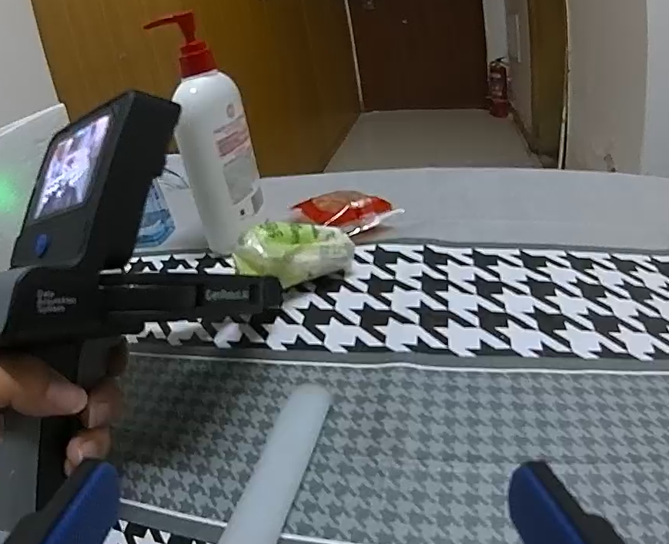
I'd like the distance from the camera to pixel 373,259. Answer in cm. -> about 34.6 centimetres
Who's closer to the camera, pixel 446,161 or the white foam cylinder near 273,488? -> the white foam cylinder near 273,488
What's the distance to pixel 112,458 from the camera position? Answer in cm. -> about 21.6 centimetres
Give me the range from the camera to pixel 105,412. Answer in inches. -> about 7.3 inches
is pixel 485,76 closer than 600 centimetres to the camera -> yes
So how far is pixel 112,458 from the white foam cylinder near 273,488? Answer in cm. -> about 9.9 centimetres
